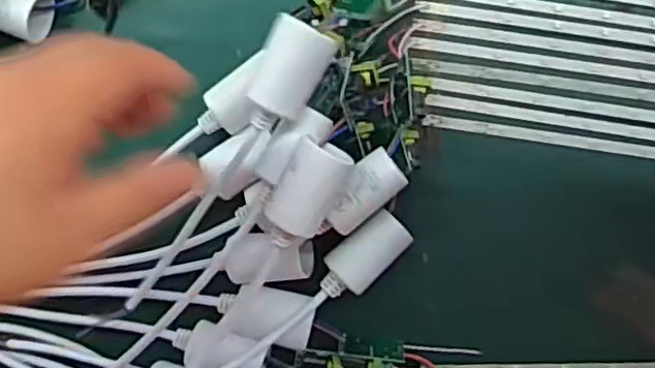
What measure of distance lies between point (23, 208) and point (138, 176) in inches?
1.86

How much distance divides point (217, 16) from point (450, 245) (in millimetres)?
186

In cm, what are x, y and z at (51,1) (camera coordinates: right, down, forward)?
(-15.9, -10.5, 39.6)

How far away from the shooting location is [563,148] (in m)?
0.372

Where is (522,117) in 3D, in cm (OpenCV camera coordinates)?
(10.7, -3.7, 37.8)

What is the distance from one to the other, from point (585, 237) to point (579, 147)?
0.050m

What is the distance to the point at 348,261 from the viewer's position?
0.360 metres

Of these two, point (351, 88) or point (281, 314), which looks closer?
point (351, 88)

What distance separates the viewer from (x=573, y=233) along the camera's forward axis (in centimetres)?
37.7

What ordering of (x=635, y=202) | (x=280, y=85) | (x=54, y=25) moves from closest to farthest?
(x=280, y=85), (x=635, y=202), (x=54, y=25)

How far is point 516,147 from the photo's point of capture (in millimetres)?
376

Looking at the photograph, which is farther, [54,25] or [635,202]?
[54,25]

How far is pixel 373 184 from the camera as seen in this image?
0.333m

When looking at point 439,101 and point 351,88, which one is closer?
point 351,88

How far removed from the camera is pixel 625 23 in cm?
35.6

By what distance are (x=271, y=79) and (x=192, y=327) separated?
0.493 feet

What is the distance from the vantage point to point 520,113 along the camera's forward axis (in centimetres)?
37.9

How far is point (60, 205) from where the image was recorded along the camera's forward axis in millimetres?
228

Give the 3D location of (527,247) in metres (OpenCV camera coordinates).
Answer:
(0.111, 0.035, 0.379)

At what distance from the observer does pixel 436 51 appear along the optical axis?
382 mm

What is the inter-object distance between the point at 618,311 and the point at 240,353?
206 mm

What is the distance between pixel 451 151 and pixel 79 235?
0.214m

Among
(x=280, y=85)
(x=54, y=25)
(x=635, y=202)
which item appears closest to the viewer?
(x=280, y=85)
